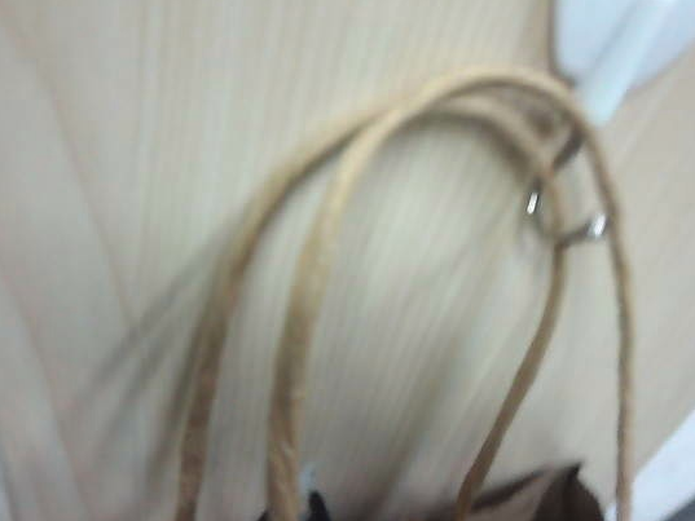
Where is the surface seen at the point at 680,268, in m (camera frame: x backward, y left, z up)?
(-0.125, -0.071, -0.002)

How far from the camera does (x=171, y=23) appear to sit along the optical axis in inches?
2.41

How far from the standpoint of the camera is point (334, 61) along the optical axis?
69 mm

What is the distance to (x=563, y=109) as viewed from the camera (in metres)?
0.08

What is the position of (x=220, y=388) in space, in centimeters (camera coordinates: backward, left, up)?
(-9.7, 2.1, -2.1)

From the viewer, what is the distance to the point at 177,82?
2.57 inches

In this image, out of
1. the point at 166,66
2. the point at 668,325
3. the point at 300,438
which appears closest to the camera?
the point at 166,66

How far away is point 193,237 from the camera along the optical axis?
0.257ft

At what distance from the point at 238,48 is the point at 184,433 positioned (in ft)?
0.22

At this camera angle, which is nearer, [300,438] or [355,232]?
[355,232]

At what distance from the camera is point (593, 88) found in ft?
0.27

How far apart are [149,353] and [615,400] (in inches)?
4.88

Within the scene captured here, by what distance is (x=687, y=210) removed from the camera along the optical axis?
0.11 m

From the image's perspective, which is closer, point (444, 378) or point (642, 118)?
point (642, 118)

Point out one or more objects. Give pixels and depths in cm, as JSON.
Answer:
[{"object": "small metal hook", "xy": [597, 226], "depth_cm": 10.5}]

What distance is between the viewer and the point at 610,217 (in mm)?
104
